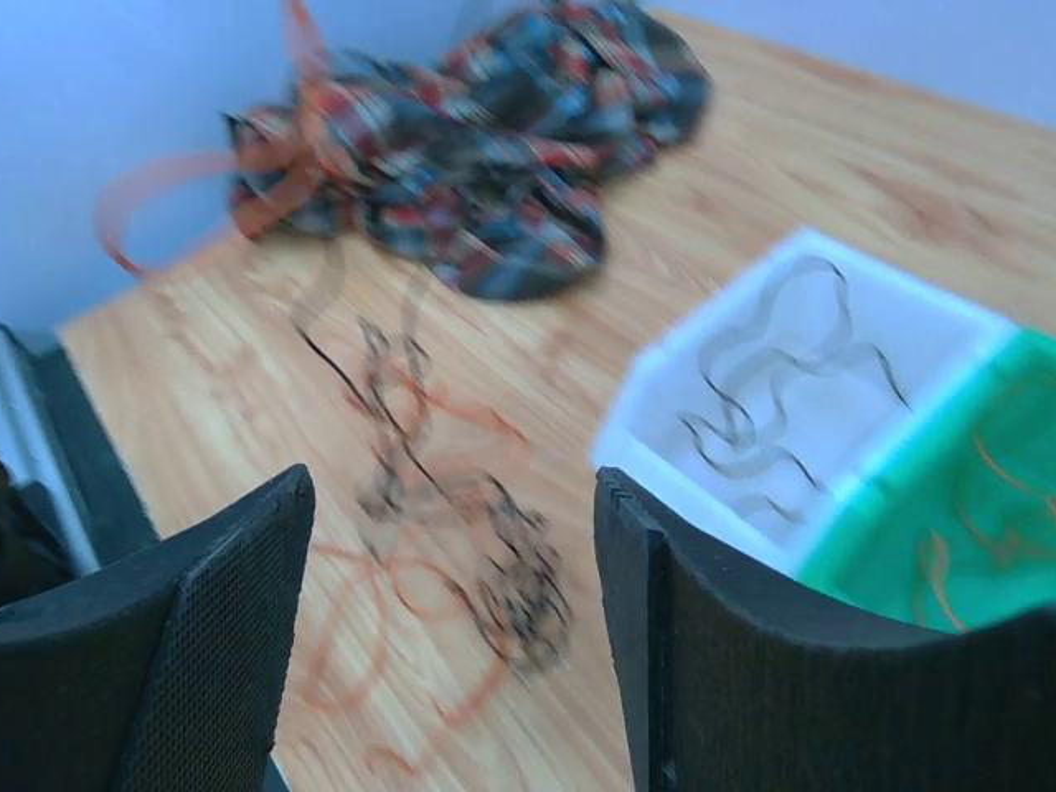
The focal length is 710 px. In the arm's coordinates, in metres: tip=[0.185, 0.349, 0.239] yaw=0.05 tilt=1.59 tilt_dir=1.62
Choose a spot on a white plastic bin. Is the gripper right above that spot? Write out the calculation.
White plastic bin: at (822, 317)
Spot straight below the gripper: (549, 767)
Offset right in the image: about 0.172 m
Offset up in the image: about 0.210 m
Image right, in the arm's axes = (cos(yaw), sin(yaw)) = (cos(0.05), sin(0.05)) = (0.999, 0.050)
Image up, in the arm's axes = (-sin(yaw), cos(yaw)) = (-0.050, 0.999)
Move = offset right * image right + offset up * image up = 0.172 * (0.999, 0.050) + 0.210 * (-0.050, 0.999) = (0.161, 0.218) m
Goal = tip + move = (0.185, 0.349) + (0.161, 0.218) = (0.346, 0.567) m
Distance to move = sqrt(0.161^2 + 0.218^2) = 0.271 m
Lined up (within 0.02 m)? 0.271 >= 0.02, so no
